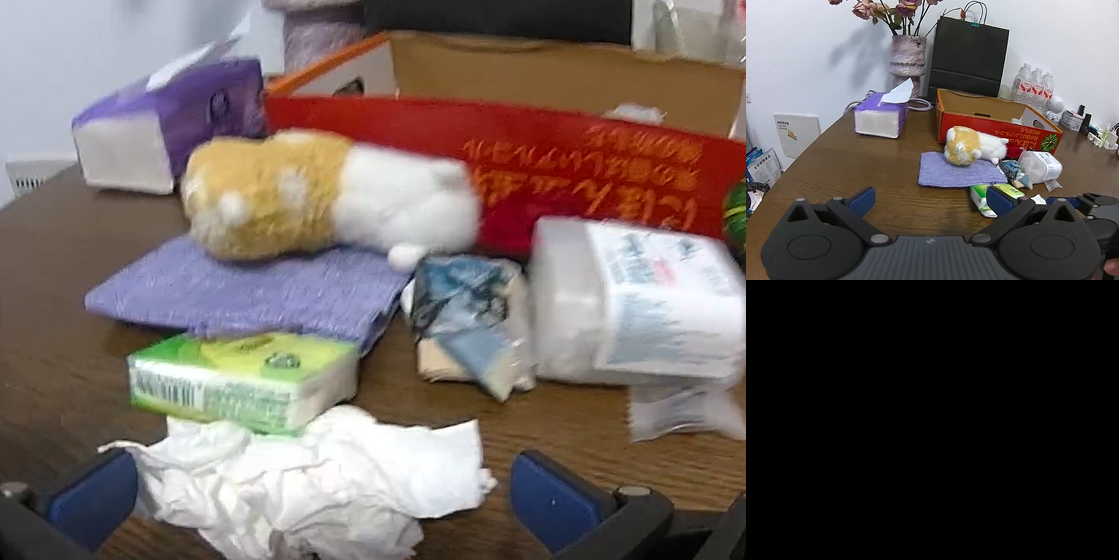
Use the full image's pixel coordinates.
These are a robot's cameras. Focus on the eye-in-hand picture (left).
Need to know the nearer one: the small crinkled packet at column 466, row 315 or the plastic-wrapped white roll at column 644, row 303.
the plastic-wrapped white roll

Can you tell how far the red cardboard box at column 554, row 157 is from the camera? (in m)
roughly 0.257 metres

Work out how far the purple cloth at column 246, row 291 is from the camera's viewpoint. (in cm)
roughly 24.4 centimetres

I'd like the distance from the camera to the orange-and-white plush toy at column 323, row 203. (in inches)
roughly 10.1 inches

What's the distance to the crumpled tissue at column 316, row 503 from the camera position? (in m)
roughly 0.129 metres

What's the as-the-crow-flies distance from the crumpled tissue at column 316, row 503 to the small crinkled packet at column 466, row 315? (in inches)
roughly 3.8 inches

